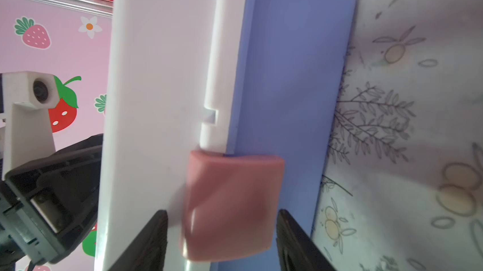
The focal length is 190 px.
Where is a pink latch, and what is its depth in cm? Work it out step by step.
Pixel: (230, 205)
Opposite edges: (228, 260), (236, 156)
Apparent size = √((236 − 228)² + (260 − 156)²) = 104 px
Real size ≈ 4.9 cm
Depth = focal length × real size / apparent size = 190 × 4.9 / 104 = 9.0 cm
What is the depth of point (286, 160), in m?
0.109
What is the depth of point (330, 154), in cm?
11.9
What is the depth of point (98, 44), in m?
0.596
